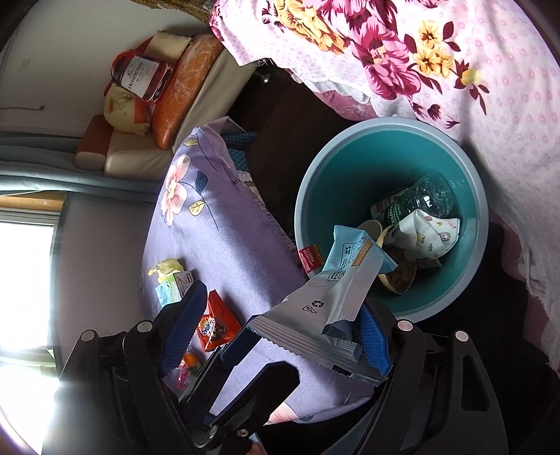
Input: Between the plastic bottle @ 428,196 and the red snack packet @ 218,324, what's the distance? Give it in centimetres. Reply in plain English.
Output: Close to 32.9 centimeters.
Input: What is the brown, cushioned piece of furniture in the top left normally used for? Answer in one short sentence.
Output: It is used for sitting or relaxing on.
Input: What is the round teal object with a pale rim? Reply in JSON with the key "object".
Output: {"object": "bin"}
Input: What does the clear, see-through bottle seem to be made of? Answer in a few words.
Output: Clear plastic
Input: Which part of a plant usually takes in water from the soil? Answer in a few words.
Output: The roots
